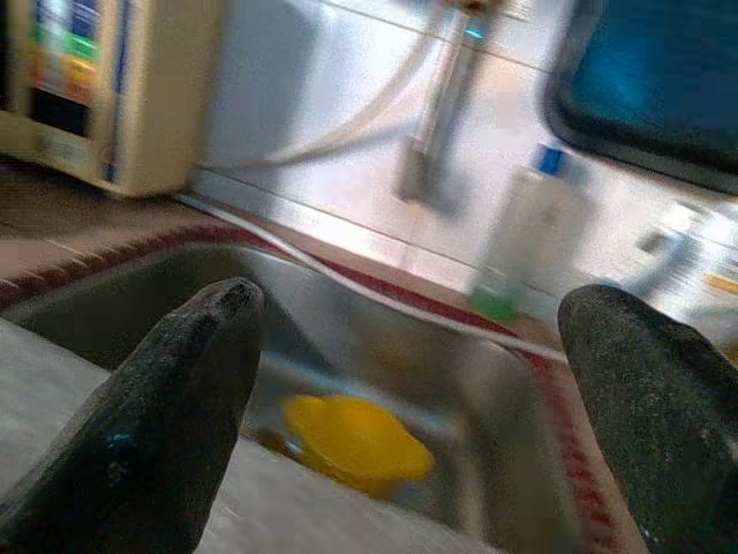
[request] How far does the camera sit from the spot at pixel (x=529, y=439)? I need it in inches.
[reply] 16 inches.
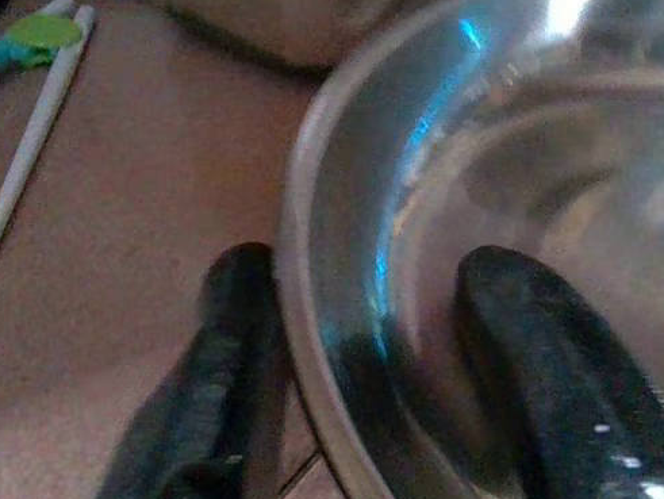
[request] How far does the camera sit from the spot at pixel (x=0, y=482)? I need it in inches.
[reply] 4 inches.
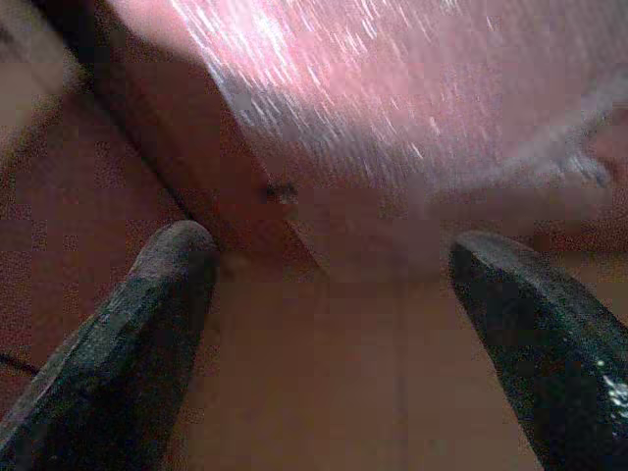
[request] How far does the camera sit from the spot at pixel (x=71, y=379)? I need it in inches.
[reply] 2 inches.
